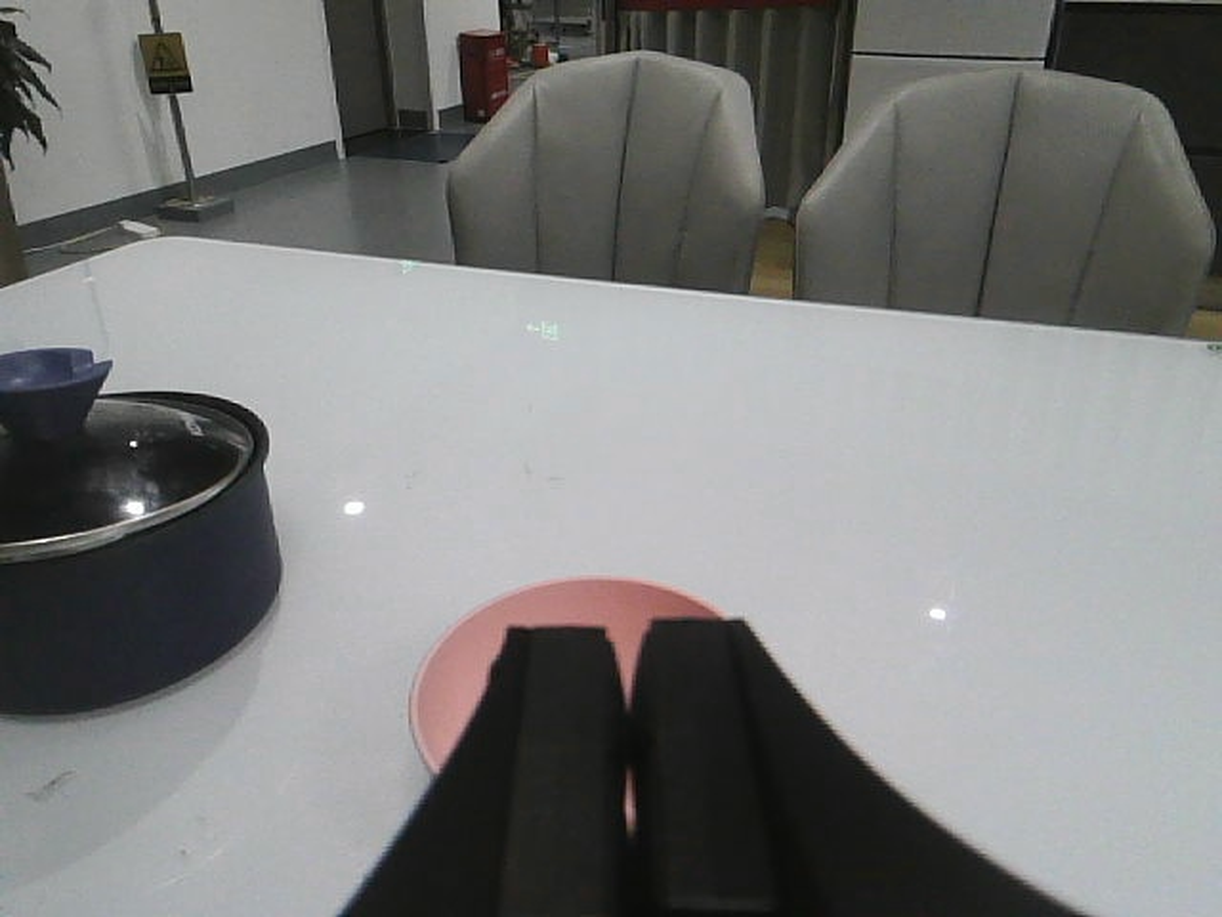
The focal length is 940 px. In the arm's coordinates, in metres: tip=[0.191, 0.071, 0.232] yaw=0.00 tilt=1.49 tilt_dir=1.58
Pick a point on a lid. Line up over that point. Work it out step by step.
Lid: pixel (142, 463)
Going straight down, the gripper lands at: (629, 694)
Error right in the image: about -0.224 m
Error up in the image: about 0.294 m
Image right, in the arm's axes = (cos(yaw), sin(yaw)) = (cos(0.00), sin(0.00)) = (1.000, 0.000)
Image up, in the arm's axes = (-sin(yaw), cos(yaw)) = (0.000, 1.000)
Move = error right * image right + error up * image up = -0.224 * (1.000, 0.000) + 0.294 * (0.000, 1.000) = (-0.224, 0.294) m
New position = tip + move = (0.191, 0.071) + (-0.224, 0.294) = (-0.033, 0.365) m
Distance to move = sqrt((-0.224)^2 + 0.294^2) = 0.370 m
Lined up to begin with (within 0.02 m)? 0.370 >= 0.02, so no
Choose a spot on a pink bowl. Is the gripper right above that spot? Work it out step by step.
Pink bowl: pixel (621, 606)
Going straight down, the gripper lands at: (629, 694)
Error right in the image: about -0.007 m
Error up in the image: about 0.246 m
Image right, in the arm's axes = (cos(yaw), sin(yaw)) = (cos(0.00), sin(0.00)) = (1.000, 0.000)
Image up, in the arm's axes = (-sin(yaw), cos(yaw)) = (0.000, 1.000)
Move = error right * image right + error up * image up = -0.007 * (1.000, 0.000) + 0.246 * (0.000, 1.000) = (-0.007, 0.246) m
New position = tip + move = (0.191, 0.071) + (-0.007, 0.246) = (0.184, 0.317) m
Distance to move = sqrt((-0.007)^2 + 0.246^2) = 0.246 m
Lined up (within 0.02 m)? 0.246 >= 0.02, so no
